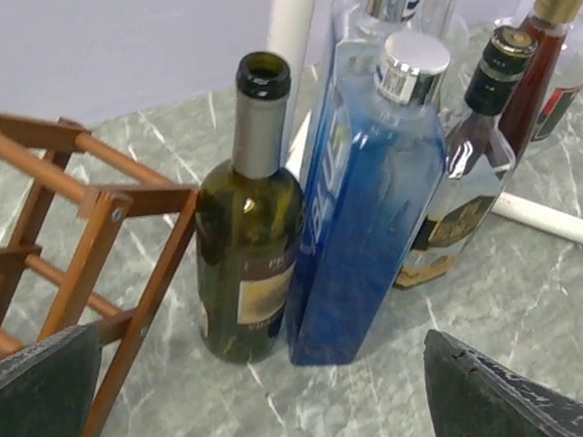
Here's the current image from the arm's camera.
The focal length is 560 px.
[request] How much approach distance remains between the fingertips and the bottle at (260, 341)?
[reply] Depth-wise, along the approach, the bottle at (260, 341) lies in front of the fingers by 6.9 inches.
